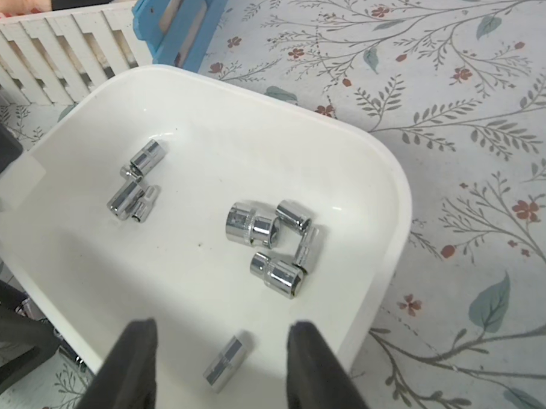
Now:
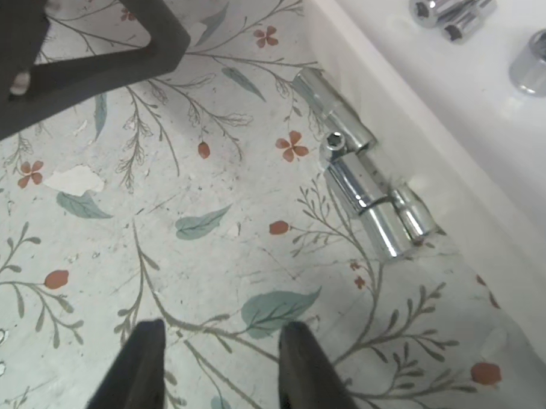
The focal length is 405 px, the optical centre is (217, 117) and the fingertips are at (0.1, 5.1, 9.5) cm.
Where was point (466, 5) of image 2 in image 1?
[138, 199]
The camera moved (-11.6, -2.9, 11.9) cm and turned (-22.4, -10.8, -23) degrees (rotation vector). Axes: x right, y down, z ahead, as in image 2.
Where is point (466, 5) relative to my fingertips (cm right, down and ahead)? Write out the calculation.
Match in image 1: (138, 199)
Lens distortion: small
Corrected for the turn = (138, 199) rotated by (22.4, 10.8, 23) degrees = (220, 20)
Shift in x = 220 - 466 = -246 px
Pixels from centre = 220 - 217 = 3 px
Depth = (focal length * move right - pixels from centre * move ahead) / shift = (405 * (-11.6) - 3 * 11.9) / (-246) = (-4698 - 35.7) / (-246) = -4733.7 / (-246) = 19.2 cm
Right of the camera: about 11.8 cm
Down from the camera: about -5.0 cm
From the fingertips = (right, down, depth) - fingertips = (11.8, -5.0, 19.2) - (0.1, 5.1, 9.5) = (11.7, -10.1, 9.7) cm
Between the fingers? no
